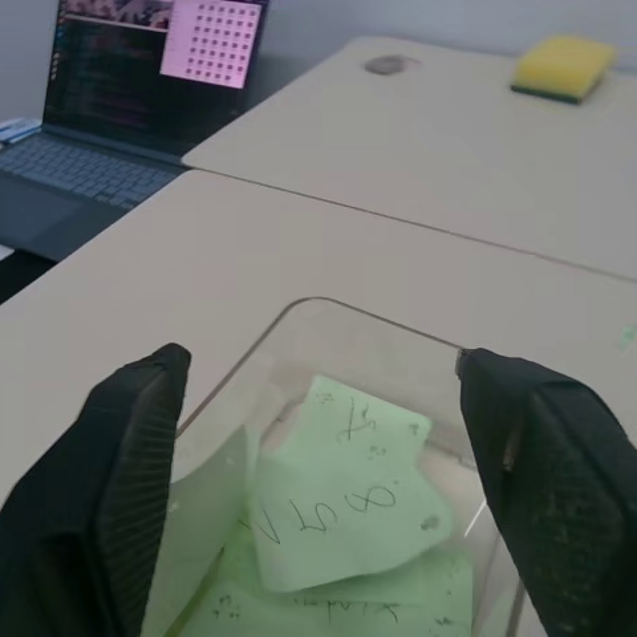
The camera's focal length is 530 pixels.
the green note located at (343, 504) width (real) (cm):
6.5
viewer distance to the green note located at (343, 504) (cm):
19.2
